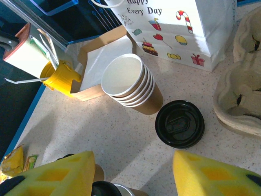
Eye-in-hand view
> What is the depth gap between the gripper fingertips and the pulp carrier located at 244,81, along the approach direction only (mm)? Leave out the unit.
167
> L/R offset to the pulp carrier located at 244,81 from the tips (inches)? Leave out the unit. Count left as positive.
-6.9
